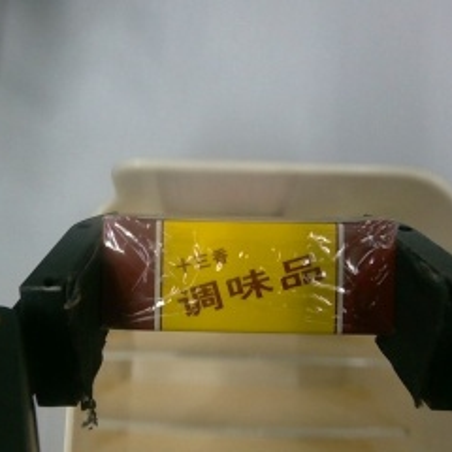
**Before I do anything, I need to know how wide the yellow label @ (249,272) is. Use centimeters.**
approximately 1.8 centimeters

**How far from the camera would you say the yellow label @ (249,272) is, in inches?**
approximately 2.7 inches

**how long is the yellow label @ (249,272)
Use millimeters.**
approximately 30 millimeters

